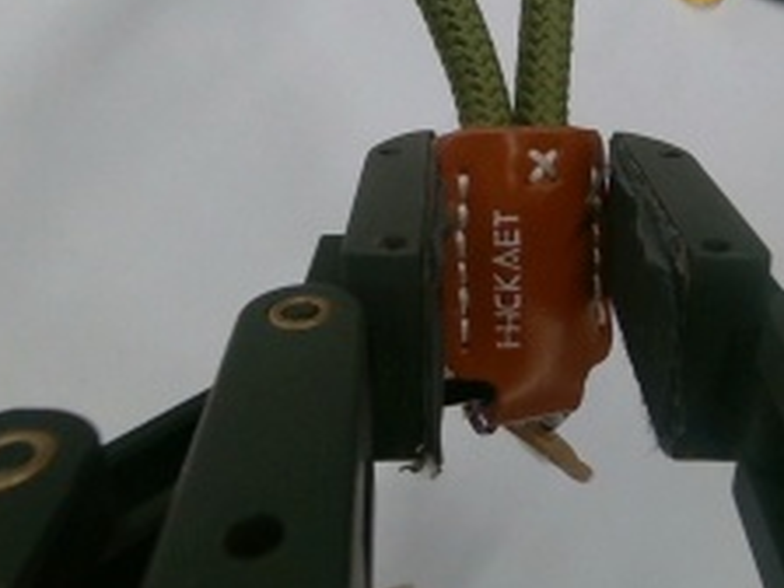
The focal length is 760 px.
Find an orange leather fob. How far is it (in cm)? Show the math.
Position in the image: (523, 302)
Endpoints: (522, 129), (529, 416)
Apparent size = √((529 - 522)² + (416 - 129)²) = 287 px
True size ≈ 3.7 cm
Depth = focal length × true size / apparent size = 760 × 3.7 / 287 = 9.8 cm
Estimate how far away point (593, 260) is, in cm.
10.1
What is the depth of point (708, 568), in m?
0.22
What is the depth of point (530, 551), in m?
0.21
